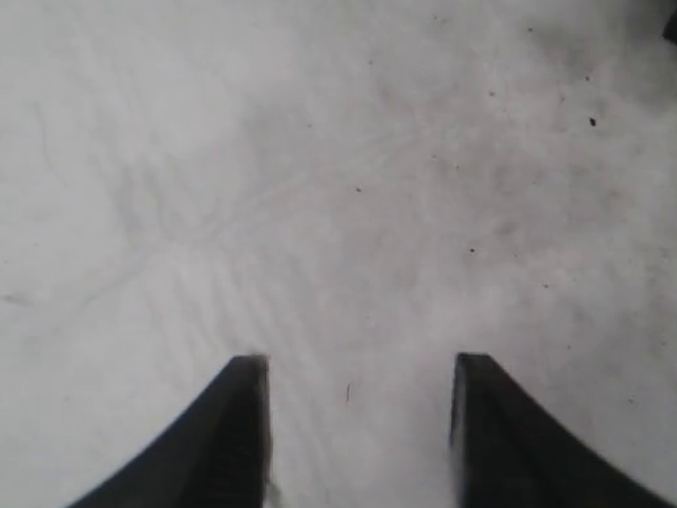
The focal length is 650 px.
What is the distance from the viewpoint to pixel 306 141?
0.232m

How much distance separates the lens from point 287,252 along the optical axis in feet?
0.754

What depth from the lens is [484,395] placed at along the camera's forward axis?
98mm

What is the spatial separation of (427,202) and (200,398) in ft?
0.478

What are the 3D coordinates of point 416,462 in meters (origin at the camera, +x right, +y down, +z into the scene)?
(0.027, 0.071, 0.225)

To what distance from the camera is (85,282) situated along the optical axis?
23.2 cm

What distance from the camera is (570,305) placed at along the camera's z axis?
0.740 ft

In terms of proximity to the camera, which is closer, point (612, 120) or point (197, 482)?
point (197, 482)

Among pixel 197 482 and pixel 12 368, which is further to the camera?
pixel 12 368

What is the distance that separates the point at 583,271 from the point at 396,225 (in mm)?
67

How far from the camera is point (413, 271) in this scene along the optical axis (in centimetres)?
22.8

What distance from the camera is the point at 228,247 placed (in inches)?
9.08

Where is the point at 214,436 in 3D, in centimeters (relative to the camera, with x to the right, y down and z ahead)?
(-1.6, 2.4, 8.8)

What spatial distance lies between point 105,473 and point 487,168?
0.552 feet

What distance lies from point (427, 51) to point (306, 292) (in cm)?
9.7

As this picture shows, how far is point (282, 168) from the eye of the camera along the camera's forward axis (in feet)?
0.760

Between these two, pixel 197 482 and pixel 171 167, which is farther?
pixel 171 167

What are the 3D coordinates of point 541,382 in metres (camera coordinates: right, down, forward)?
(0.070, 0.044, 0.225)

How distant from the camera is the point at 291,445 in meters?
0.226

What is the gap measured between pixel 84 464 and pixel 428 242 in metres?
0.140

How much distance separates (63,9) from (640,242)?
223 mm
